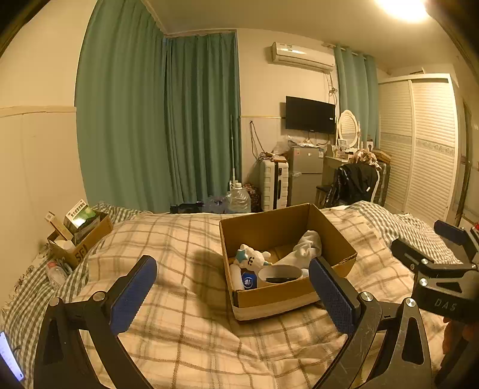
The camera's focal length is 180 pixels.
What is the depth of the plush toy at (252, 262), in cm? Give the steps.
Real size ≈ 4.4 cm
Edges: (250, 270), (257, 250)
Size in pixels = √((257 − 250)² + (270 − 250)²) = 21 px
Depth = focal length × real size ÷ size in pixels = 180 × 4.4 ÷ 21 = 37.7 cm
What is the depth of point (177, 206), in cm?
238.3
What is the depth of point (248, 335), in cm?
24.8
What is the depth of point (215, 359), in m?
0.183
